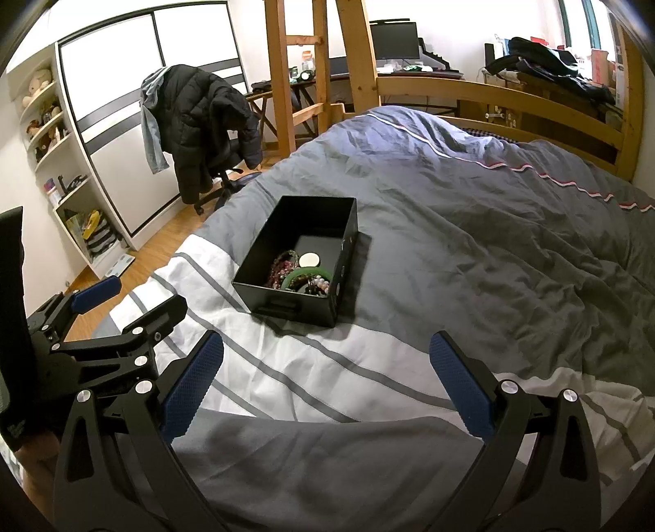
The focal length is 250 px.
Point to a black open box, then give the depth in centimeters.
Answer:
(287, 303), 27.7 centimeters

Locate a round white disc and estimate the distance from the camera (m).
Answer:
[309,260], 0.369 m

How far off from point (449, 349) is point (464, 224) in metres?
0.327

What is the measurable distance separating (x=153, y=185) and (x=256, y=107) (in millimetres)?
1140

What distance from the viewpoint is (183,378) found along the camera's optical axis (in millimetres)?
70

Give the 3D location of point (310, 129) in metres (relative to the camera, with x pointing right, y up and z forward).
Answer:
(-0.164, 1.227, 2.067)

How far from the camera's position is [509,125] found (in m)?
0.803

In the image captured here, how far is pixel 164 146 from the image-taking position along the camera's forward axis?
109.7cm

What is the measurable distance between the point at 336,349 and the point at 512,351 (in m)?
0.205

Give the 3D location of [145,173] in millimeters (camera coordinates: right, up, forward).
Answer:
(-1436, 713, 1512)

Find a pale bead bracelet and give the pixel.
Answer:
[321,282]

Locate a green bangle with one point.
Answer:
(291, 276)

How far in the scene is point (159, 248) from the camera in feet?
4.958

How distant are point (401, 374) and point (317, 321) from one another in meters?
0.114

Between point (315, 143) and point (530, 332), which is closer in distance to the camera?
point (530, 332)

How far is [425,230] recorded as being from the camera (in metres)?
0.364

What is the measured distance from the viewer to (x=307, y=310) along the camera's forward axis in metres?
0.276

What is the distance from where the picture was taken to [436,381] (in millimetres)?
212

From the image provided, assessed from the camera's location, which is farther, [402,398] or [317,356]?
[317,356]

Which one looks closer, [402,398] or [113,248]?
[402,398]

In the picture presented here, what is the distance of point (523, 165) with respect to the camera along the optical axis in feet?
1.380
